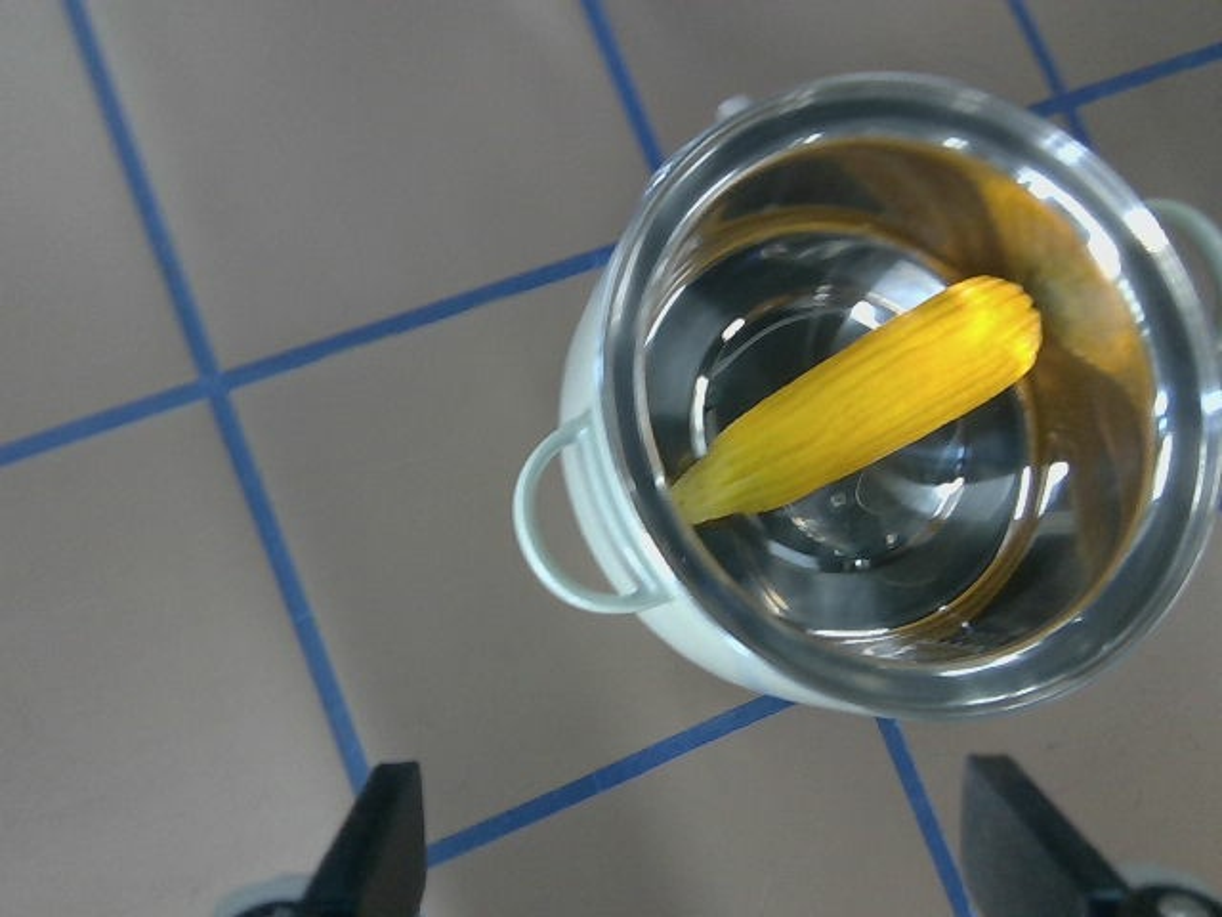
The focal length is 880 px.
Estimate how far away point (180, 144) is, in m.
0.426
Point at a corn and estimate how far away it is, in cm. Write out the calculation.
Position in the image: (948, 354)
Edges: (829, 359), (883, 455)
Apparent size = √((883 − 829)² + (455 − 359)²) = 110 px
Actual size ≈ 4.5 cm
Distance = focal length × actual size / apparent size = 880 × 4.5 / 110 = 36.0 cm
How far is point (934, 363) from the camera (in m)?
0.354
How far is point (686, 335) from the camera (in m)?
0.390
